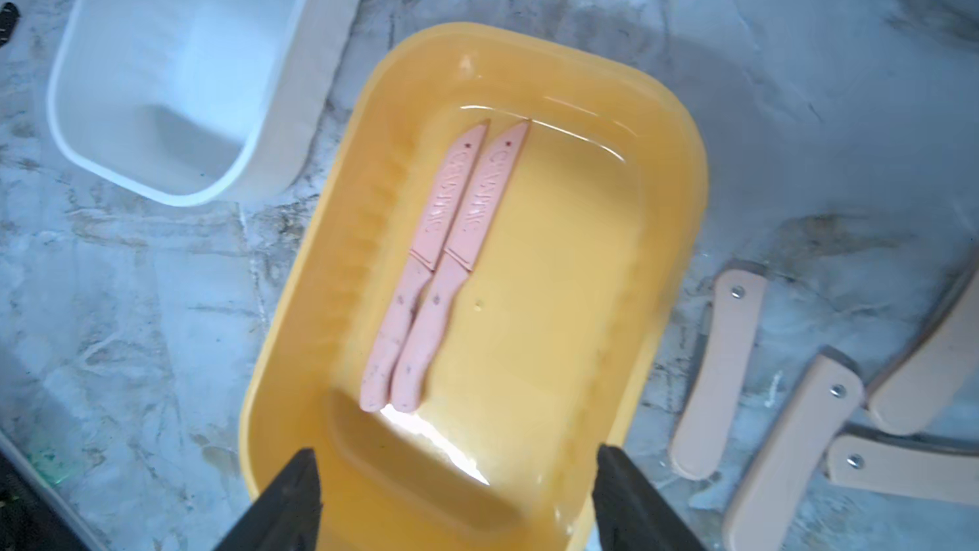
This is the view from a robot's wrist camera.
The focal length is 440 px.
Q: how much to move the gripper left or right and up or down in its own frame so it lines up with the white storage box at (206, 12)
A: Left by 0.195 meters; up by 0.069 meters
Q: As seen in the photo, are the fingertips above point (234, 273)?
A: No
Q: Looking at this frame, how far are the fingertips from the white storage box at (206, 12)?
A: Approx. 0.364 meters
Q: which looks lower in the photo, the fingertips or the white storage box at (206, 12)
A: The fingertips
